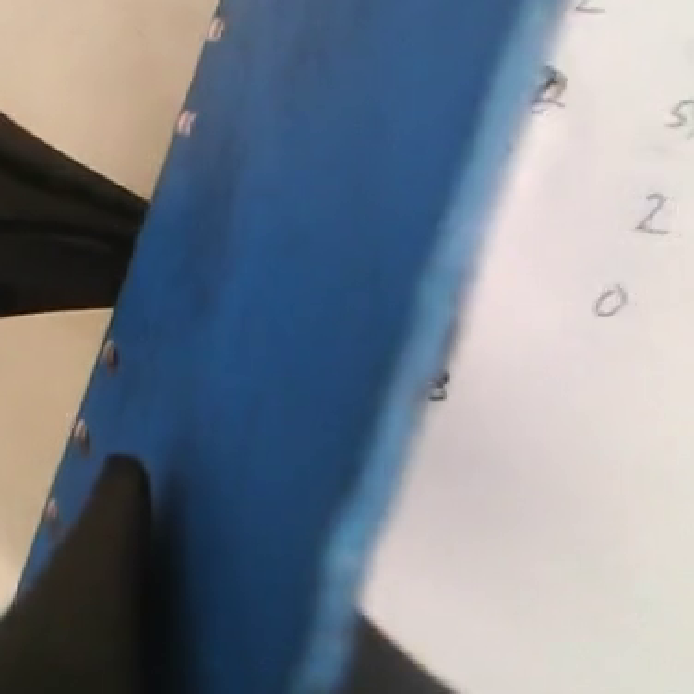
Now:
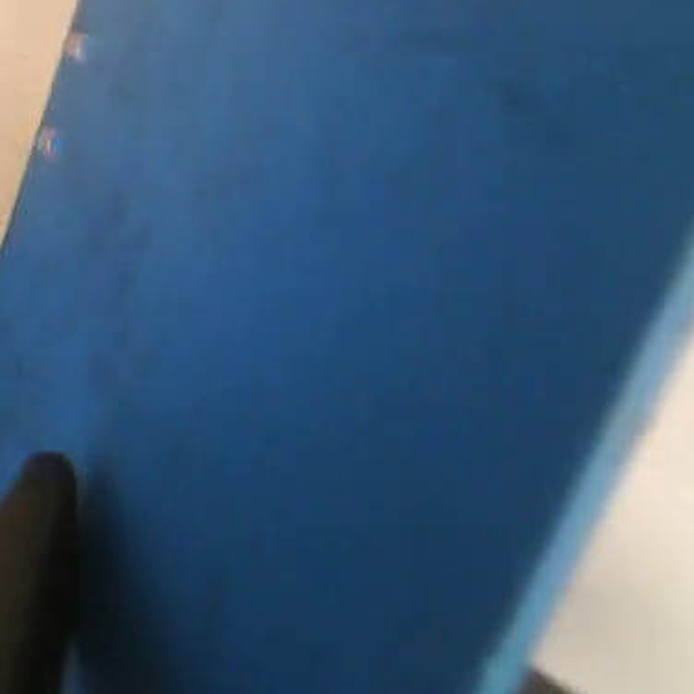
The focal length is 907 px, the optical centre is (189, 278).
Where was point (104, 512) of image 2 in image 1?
on the gripper
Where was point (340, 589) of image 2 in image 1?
on the gripper
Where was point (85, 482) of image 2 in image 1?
on the gripper
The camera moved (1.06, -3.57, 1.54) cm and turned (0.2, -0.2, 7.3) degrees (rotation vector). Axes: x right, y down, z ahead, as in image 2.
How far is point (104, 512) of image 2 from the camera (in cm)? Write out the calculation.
Same point in image 1: it moves with the camera, so can't triangulate
Estimated depth ≈ 9.9 cm
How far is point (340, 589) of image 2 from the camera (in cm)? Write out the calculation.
Same point in image 1: it moves with the camera, so can't triangulate
Estimated depth ≈ 6.9 cm
